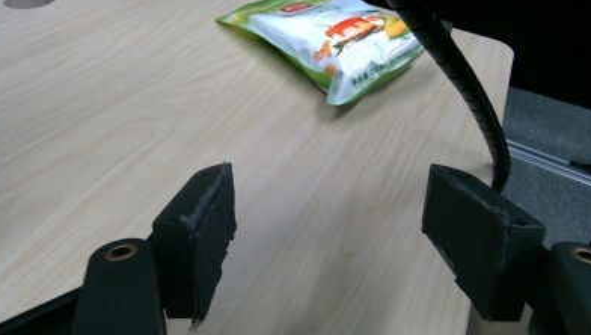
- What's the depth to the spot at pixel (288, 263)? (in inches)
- I'd estimate 7.2 inches.
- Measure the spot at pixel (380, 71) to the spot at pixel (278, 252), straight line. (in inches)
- It's about 6.9 inches.
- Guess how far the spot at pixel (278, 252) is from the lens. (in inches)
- It's roughly 7.3 inches from the lens.
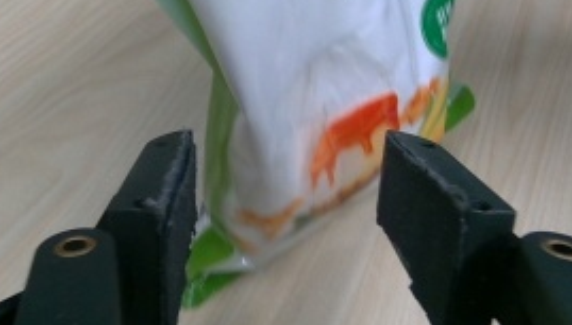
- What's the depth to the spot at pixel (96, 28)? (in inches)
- I'd estimate 9.2 inches.
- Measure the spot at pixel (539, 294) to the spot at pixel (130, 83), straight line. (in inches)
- It's about 7.6 inches.
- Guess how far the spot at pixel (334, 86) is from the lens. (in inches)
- It's roughly 5.2 inches from the lens.
